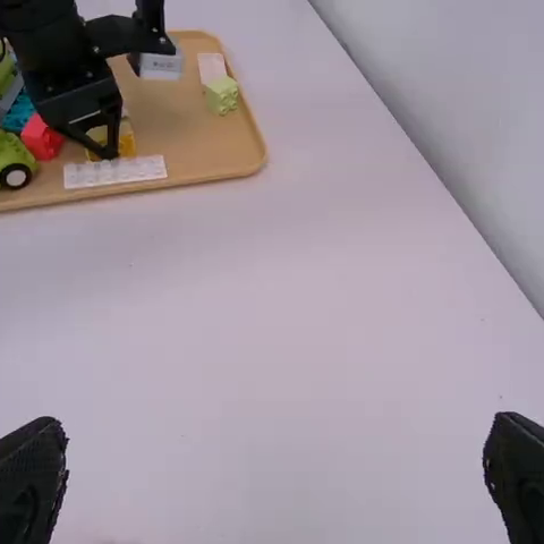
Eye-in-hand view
Determine the displacement, expressed in the gripper frame, that brings the fingertips to the block at [39, 136]. Roughly is fine. Reply in plain English.
Along the gripper's own axes, the block at [39, 136] is offset from the fingertips by 23 cm left, 1 cm up and 36 cm forward.
